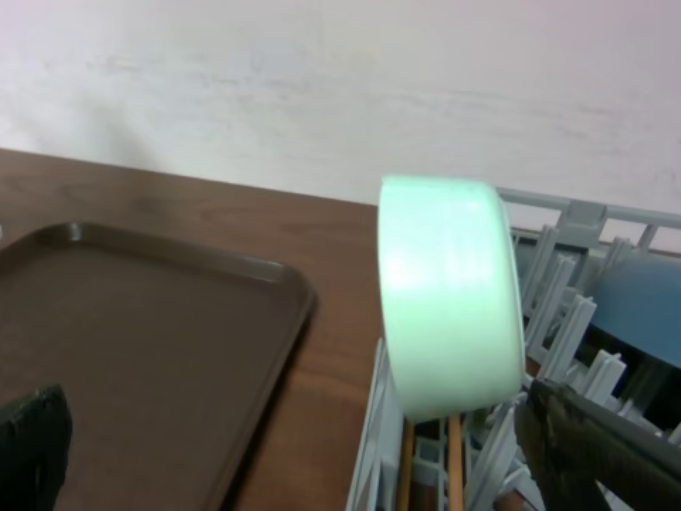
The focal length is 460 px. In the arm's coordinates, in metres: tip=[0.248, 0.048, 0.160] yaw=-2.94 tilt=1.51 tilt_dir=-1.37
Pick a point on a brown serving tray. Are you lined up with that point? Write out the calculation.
Brown serving tray: at (153, 321)
Spot straight below the gripper: below the picture
Error right in the picture ~ -0.105 m
Error up in the picture ~ 0.239 m
Picture right, in the arm's axes = (cos(yaw), sin(yaw)) = (cos(-2.94), sin(-2.94)) = (-0.980, -0.200)
Picture up, in the arm's axes = (-sin(yaw), cos(yaw)) = (0.200, -0.980)
Move = error right * picture right + error up * picture up = -0.105 * (-0.980, -0.200) + 0.239 * (0.200, -0.980) = (0.151, -0.213) m
Target = tip + move = (0.248, 0.048) + (0.151, -0.213) = (0.399, -0.165) m
Length of the move = sqrt(0.151**2 + (-0.213)**2) = 0.261 m
Lined up (within 0.02 m)? 0.261 >= 0.02, so no
